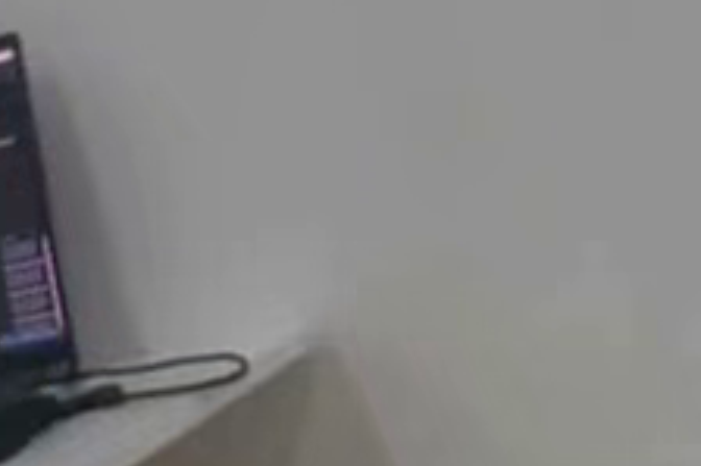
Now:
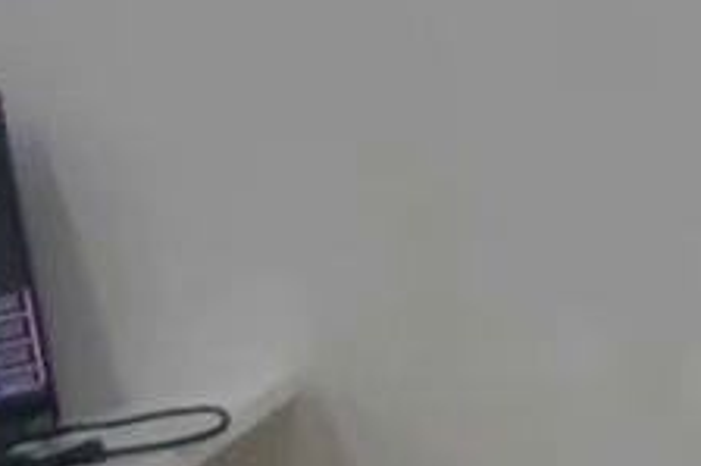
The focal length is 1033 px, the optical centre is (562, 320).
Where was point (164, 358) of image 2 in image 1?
[182, 306]
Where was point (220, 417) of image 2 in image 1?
[239, 364]
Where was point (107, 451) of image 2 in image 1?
[127, 395]
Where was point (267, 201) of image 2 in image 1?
[286, 151]
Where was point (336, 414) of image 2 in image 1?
[353, 366]
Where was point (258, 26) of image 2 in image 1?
out of view
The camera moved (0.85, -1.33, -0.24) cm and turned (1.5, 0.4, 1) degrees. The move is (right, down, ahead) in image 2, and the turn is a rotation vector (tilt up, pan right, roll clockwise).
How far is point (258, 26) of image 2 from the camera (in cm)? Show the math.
In image 1: out of view, so can't triangulate
Estimated depth ≈ 74.2 cm
